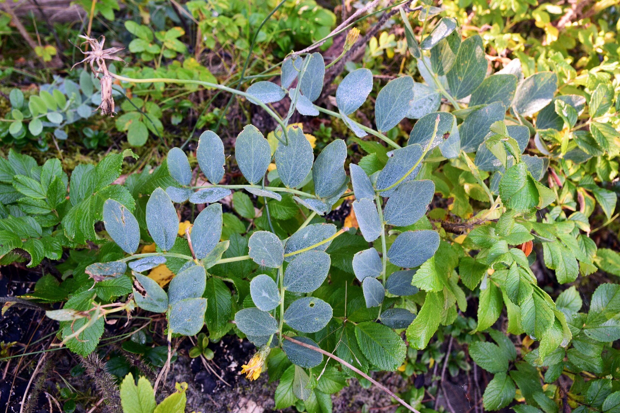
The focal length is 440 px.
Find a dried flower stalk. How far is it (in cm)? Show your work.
Position in the image: (102, 69)
Edges: (95, 39), (111, 116)
Apparent span = √((111 − 95)² + (116 − 39)²) = 79 px
True span ≈ 4.3 cm
Depth = focal length × true span ÷ apparent span = 440 × 4.3 ÷ 79 = 23.9 cm
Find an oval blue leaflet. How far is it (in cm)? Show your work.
Position in the image: (162, 219)
Edges: (157, 188), (166, 250)
Apparent span = √((166 − 157)² + (250 − 188)²) = 63 px
True span ≈ 4.0 cm
Depth = focal length × true span ÷ apparent span = 440 × 4.0 ÷ 63 = 27.9 cm
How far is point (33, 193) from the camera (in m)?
0.33
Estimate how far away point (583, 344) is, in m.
0.36
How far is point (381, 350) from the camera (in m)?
0.29
